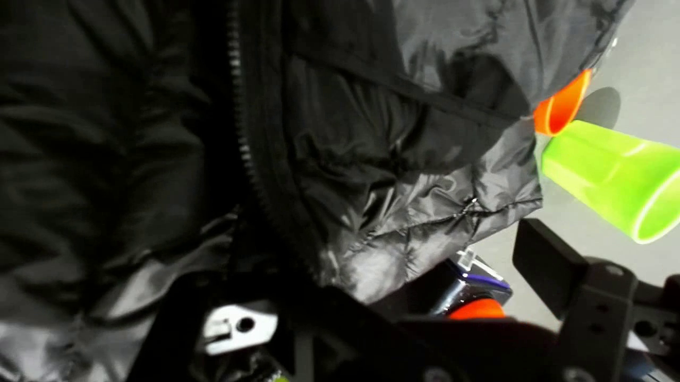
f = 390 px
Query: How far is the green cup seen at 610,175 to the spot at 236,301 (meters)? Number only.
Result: 0.370
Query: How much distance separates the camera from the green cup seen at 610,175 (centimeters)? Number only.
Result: 35.4
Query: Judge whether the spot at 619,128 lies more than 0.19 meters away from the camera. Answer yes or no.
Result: yes
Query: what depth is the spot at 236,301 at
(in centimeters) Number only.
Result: 10.9
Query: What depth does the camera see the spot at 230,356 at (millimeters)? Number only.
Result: 113
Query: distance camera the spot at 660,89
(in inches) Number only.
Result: 17.3
